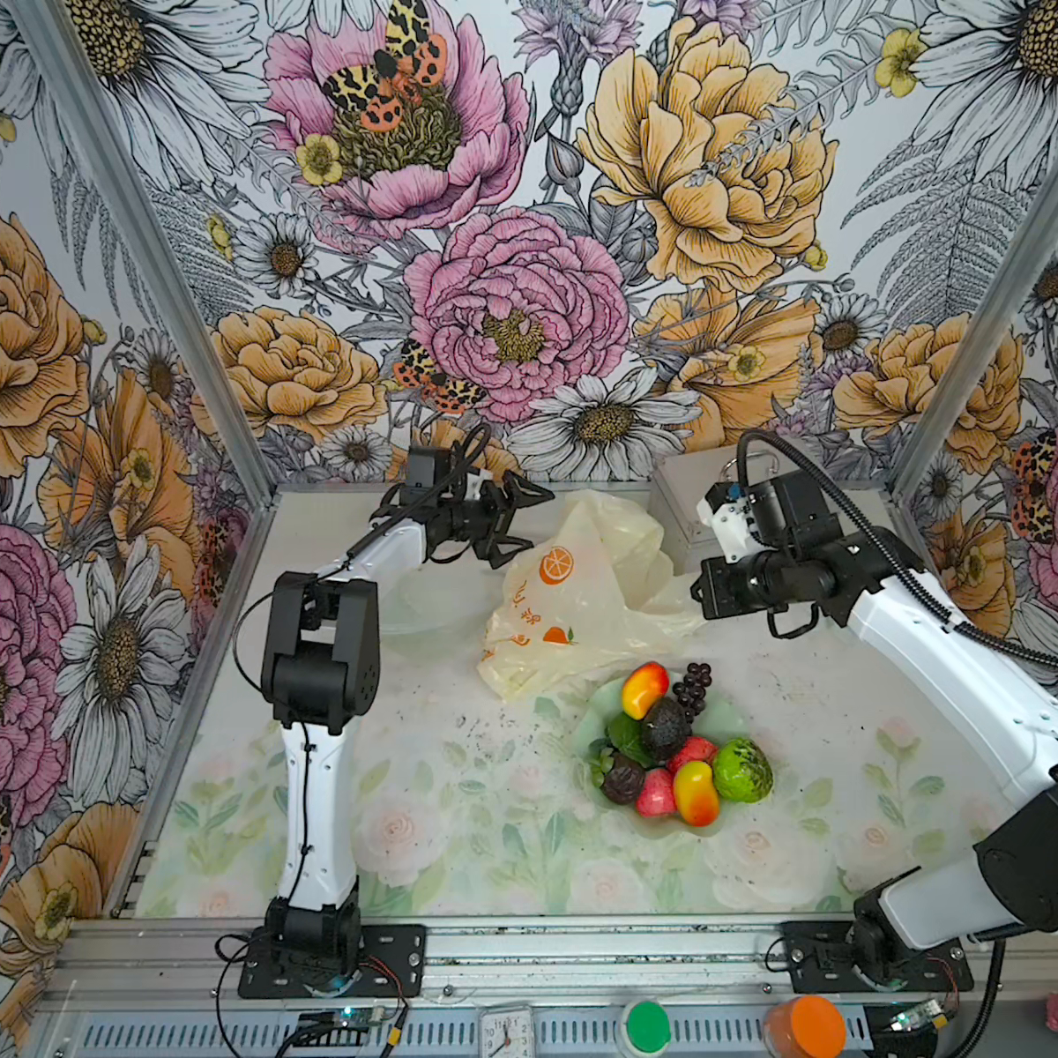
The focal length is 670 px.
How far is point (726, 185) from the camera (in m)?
0.893
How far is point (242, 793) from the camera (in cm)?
87.6
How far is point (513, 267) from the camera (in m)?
0.974
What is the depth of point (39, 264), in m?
0.742
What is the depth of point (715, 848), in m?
0.835
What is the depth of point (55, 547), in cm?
76.0
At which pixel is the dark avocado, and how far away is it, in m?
(668, 724), 0.830 m
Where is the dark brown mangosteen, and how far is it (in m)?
(623, 782), 0.808 m
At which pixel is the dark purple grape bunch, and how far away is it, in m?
(690, 691), 0.905 m
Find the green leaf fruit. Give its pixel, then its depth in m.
(626, 733), 0.864 m
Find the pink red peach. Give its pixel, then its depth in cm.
(656, 798), 81.5 cm
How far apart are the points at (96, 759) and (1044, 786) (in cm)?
97.1
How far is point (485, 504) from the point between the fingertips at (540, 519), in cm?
10.4
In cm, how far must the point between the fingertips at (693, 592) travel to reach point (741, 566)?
12.4
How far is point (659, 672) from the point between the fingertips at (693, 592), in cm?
13.9
